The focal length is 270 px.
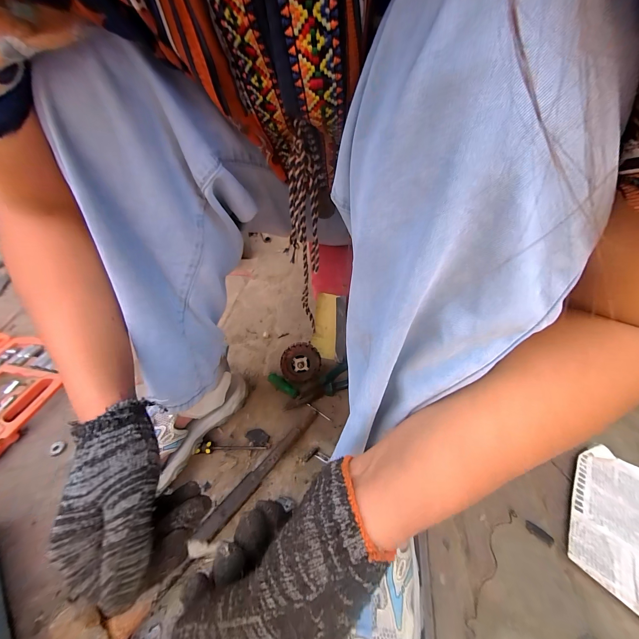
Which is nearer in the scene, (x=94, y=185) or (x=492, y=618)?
(x=94, y=185)

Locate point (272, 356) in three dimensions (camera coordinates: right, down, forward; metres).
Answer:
(-0.102, 0.079, 0.591)

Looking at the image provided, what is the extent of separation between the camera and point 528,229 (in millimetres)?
114

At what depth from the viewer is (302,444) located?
45.4 centimetres

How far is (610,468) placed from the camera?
0.411 meters

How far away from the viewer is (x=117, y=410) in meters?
0.215

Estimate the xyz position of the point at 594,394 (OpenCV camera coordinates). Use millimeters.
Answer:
(159, 44, 159)

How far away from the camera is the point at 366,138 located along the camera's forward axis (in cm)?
14.6

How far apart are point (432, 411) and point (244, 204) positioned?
0.754 ft

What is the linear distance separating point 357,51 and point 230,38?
81 millimetres

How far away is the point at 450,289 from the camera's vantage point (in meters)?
0.145

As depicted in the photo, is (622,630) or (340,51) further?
(622,630)

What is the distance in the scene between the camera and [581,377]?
16.2 centimetres

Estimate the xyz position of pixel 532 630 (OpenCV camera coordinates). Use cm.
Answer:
(23.4, 34.1, 30.1)

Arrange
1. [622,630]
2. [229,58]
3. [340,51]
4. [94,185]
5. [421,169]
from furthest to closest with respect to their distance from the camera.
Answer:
[622,630]
[94,185]
[229,58]
[340,51]
[421,169]

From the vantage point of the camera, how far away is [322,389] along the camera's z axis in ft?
1.654

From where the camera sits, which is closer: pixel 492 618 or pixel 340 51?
pixel 340 51

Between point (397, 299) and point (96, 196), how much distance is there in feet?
0.755

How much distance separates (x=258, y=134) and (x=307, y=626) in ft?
1.055

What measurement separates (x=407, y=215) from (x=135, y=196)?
0.207m

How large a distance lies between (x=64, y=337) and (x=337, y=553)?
25.5cm

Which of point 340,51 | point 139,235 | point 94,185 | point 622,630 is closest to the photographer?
point 340,51

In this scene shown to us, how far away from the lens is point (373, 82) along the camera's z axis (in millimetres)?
131
